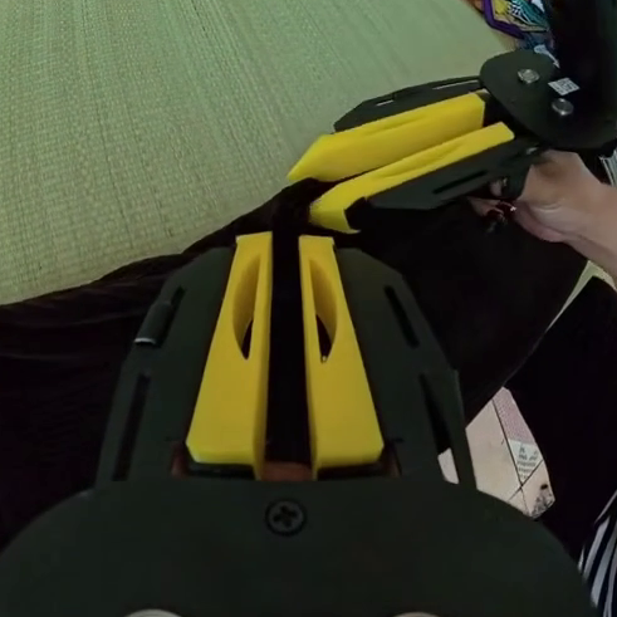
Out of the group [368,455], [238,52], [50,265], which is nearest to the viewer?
[368,455]

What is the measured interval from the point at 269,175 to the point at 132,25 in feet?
0.90

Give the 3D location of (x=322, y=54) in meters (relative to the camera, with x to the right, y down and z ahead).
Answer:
(0.025, -0.351, 0.414)

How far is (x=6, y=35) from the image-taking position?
0.798 ft

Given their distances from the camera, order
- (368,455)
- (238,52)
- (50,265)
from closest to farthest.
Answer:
(368,455)
(50,265)
(238,52)

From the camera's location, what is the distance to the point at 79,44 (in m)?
0.28

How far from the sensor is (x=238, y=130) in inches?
13.51

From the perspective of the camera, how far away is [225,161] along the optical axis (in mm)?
332

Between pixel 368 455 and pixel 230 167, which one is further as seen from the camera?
pixel 230 167

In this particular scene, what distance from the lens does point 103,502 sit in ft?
0.17

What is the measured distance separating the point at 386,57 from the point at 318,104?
0.20 m

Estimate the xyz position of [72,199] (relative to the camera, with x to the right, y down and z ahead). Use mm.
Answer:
(-215, -93, 267)

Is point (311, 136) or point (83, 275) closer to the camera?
point (83, 275)

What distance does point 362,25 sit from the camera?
1.528 ft

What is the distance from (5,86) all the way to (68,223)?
0.653ft

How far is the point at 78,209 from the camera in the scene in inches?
10.56

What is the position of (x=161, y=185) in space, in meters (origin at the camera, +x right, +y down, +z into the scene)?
(-0.139, -0.114, 0.303)

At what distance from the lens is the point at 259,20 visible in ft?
1.26

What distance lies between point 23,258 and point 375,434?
1.039 feet

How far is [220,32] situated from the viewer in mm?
357

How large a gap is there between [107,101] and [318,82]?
10.41 inches

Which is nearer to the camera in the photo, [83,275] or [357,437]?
[357,437]

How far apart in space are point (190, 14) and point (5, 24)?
0.26 m
